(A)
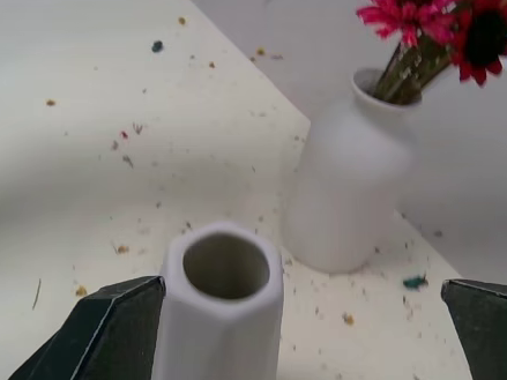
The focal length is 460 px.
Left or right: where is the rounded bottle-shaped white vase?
right
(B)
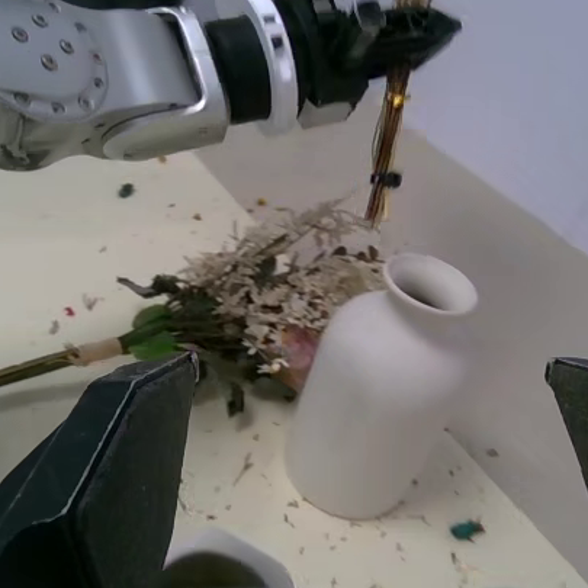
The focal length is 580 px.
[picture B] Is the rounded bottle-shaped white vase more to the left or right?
right
